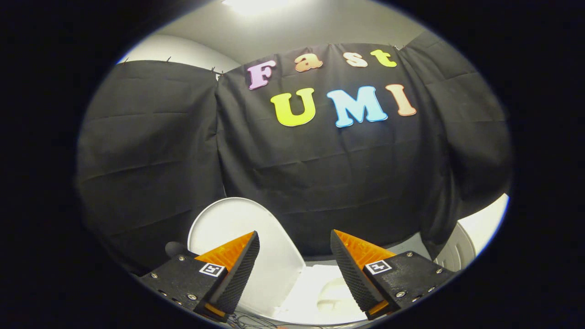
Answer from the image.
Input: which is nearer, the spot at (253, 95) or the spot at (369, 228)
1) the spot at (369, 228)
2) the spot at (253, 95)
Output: 1
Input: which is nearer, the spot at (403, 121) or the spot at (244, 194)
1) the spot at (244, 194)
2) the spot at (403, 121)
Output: 2
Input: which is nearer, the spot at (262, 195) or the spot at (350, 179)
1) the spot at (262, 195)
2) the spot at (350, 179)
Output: 2
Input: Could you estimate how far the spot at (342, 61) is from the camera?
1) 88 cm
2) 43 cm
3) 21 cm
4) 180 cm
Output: 1
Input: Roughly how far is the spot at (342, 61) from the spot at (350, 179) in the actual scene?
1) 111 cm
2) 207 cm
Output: 1
